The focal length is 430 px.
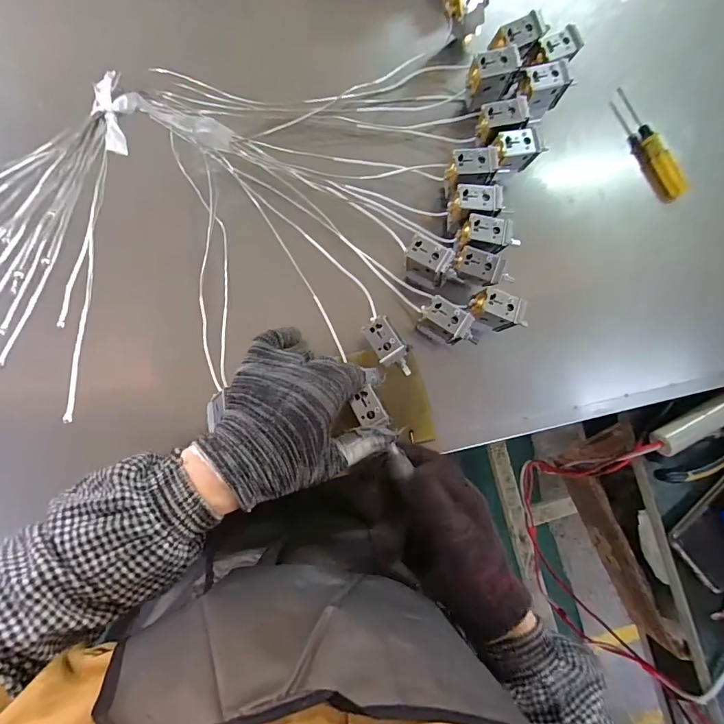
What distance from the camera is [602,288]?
0.544m

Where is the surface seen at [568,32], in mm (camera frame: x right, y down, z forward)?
(189, -302, 397)

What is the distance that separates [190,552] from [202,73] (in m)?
0.455

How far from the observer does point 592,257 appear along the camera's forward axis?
0.541 m

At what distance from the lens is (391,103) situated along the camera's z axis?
435 millimetres

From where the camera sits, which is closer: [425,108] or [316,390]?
[316,390]

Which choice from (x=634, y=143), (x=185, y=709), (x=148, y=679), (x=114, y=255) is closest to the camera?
(x=185, y=709)

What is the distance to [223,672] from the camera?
0.200 m

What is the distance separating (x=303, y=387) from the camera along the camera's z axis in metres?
0.300

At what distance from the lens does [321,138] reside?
426mm

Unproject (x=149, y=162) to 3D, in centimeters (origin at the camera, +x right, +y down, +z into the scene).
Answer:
(-19.8, -18.6, 40.5)

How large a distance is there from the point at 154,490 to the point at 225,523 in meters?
0.178

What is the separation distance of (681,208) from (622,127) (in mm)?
106

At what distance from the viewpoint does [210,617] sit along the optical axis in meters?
0.239

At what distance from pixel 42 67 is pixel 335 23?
0.291m

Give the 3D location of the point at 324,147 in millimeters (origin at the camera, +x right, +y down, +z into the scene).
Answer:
(-37, -210, 425)

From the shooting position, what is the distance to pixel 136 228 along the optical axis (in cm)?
42.0

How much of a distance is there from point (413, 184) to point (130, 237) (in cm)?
28.2

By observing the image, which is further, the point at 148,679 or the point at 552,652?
the point at 552,652

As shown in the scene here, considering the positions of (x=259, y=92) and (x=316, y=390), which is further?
(x=259, y=92)

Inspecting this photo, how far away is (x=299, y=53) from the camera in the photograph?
0.461 meters

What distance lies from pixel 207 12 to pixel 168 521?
1.645ft

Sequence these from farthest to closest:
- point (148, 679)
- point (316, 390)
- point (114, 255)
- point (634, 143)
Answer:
point (634, 143), point (114, 255), point (316, 390), point (148, 679)
